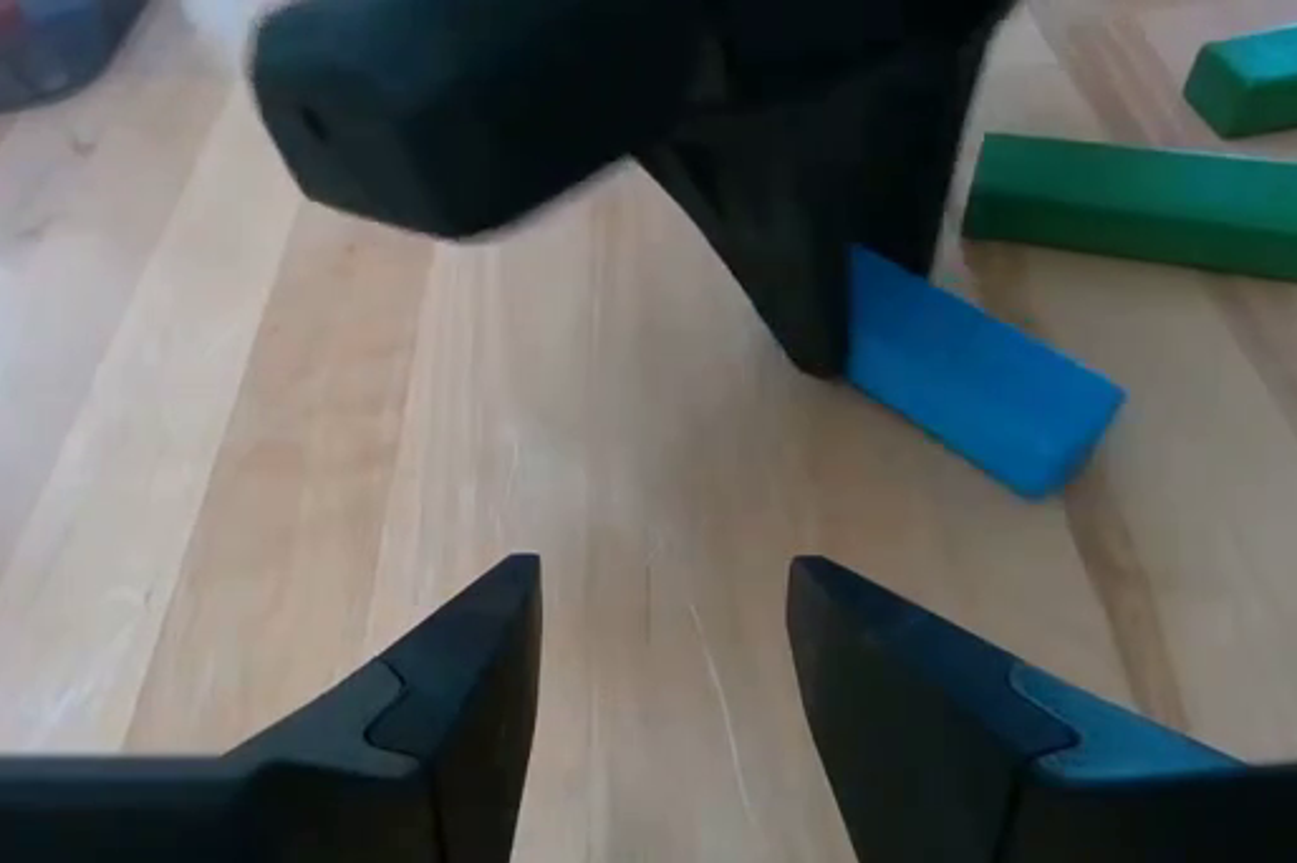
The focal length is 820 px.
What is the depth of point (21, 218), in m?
0.283
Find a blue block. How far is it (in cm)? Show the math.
Position in the image: (997, 394)
Edge pixels: (851, 318), (1089, 451)
Size in the image = √((1089 - 851)² + (451 - 318)²) = 273 px
Actual size ≈ 5.2 cm
Depth = focal length × actual size / size in the image = 820 × 5.2 / 273 = 15.6 cm
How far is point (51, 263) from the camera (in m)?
0.264
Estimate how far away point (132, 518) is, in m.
0.195
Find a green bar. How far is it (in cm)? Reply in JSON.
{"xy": [1217, 213], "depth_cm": 18.0}
